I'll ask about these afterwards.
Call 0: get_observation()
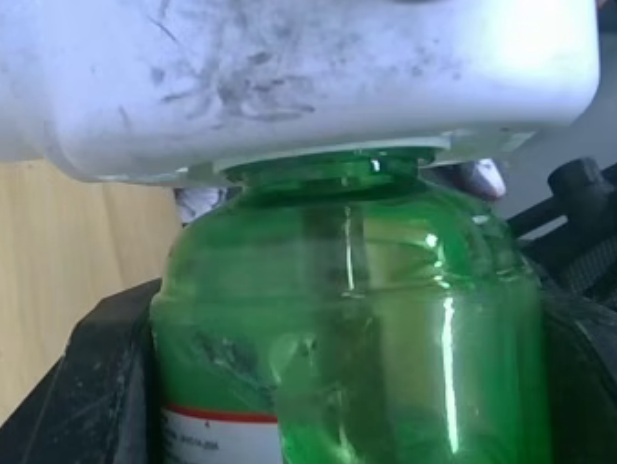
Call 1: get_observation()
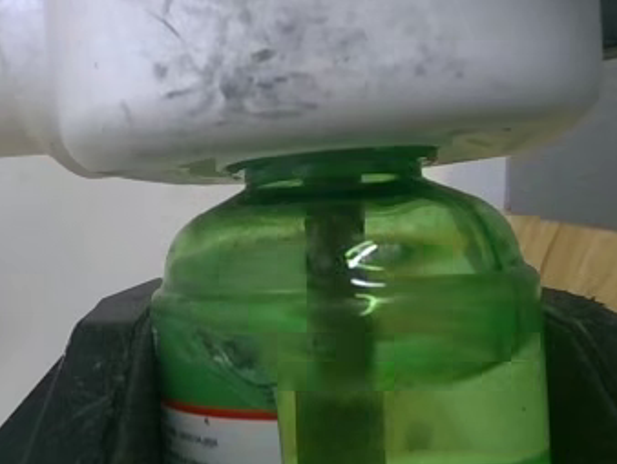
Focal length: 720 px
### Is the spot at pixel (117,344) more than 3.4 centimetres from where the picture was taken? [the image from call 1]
Yes.

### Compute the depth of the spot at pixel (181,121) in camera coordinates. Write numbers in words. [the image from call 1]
Six centimetres.

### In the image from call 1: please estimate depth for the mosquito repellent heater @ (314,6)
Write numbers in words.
Six centimetres.

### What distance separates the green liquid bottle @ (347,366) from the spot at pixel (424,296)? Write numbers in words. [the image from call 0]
One centimetre.

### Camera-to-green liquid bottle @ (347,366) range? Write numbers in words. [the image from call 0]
Seven centimetres.

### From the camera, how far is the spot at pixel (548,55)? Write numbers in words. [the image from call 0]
Six centimetres.

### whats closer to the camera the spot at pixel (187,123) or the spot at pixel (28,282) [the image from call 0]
The spot at pixel (187,123).

